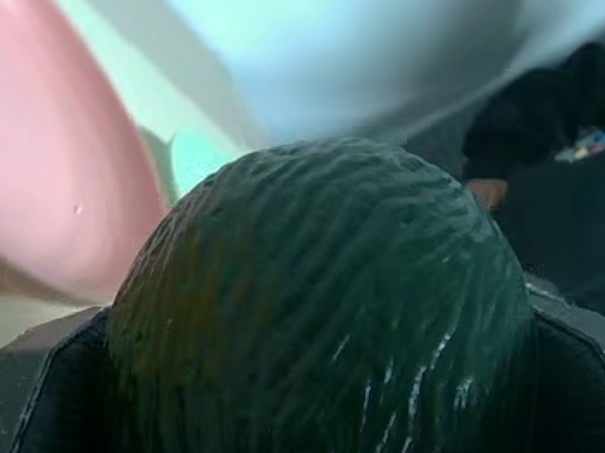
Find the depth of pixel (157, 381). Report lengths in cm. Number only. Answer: 6.9
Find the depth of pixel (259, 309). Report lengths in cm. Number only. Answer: 7.0
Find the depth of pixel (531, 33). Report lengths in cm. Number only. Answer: 108.1
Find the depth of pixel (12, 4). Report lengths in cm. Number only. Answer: 30.6
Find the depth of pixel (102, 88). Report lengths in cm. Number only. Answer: 32.4
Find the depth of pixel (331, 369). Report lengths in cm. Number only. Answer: 6.6
